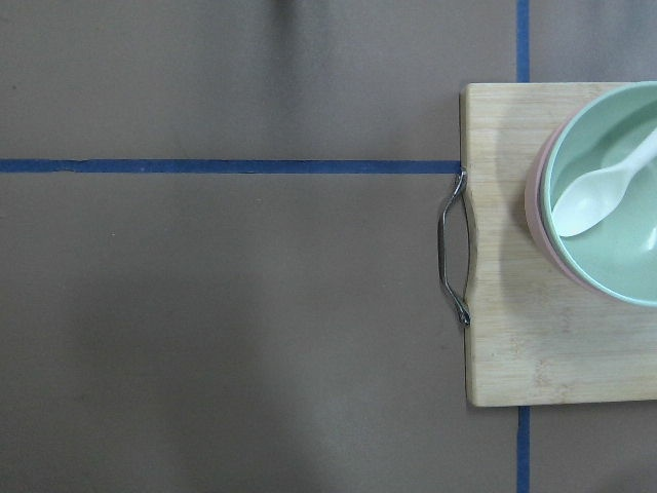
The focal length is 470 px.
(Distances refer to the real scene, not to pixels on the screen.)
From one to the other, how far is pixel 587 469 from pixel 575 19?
35.1 centimetres

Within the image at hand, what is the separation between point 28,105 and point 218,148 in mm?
141

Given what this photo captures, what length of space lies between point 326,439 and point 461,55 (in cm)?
30.9

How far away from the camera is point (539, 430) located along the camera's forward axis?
1.200ft

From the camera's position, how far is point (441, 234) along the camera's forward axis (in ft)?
1.179

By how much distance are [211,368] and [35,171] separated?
0.636 ft

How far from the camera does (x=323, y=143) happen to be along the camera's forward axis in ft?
1.174

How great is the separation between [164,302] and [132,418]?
8.9 centimetres

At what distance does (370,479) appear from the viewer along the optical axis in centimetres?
35.9

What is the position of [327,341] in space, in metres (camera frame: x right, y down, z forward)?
(-0.001, 0.073, 0.358)

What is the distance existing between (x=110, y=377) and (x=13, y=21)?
271 millimetres

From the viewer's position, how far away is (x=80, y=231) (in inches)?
13.71

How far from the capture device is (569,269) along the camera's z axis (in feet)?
0.954

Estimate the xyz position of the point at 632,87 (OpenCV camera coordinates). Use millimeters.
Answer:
(183, -95, 286)

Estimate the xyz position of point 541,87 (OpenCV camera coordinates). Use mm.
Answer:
(157, -117, 352)

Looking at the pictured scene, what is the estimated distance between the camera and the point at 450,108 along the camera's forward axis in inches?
14.29

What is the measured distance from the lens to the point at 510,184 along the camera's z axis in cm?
35.0

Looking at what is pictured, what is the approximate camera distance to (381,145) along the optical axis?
0.360 metres
